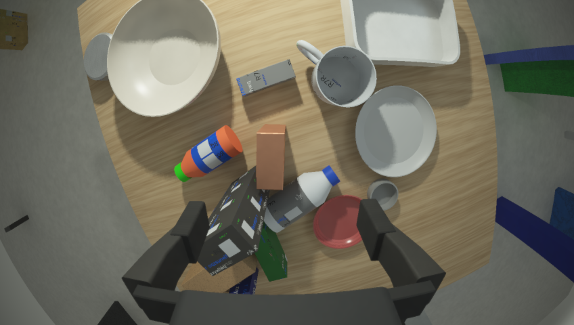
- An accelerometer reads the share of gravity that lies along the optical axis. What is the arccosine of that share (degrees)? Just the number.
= 14
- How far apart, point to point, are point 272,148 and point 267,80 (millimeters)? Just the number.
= 110
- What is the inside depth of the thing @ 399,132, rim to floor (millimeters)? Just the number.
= 14
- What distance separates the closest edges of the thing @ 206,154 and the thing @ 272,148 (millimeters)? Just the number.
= 31
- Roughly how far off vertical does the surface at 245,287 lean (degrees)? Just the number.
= 0
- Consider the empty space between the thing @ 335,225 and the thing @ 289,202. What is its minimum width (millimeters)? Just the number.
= 10
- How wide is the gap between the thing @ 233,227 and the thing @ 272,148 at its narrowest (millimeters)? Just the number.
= 4
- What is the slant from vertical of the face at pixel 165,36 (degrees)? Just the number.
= 89
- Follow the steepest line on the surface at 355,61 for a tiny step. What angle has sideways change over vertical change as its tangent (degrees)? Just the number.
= 3
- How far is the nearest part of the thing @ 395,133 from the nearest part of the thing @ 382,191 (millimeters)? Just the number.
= 8
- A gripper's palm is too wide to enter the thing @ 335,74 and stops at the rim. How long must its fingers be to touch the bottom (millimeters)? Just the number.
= 68
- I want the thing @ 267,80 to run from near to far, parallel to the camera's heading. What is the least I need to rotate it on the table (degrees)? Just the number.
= 69
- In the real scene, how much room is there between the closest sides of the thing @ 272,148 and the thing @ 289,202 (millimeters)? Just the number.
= 19
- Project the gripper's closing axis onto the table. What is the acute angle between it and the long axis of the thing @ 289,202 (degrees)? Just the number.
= 36
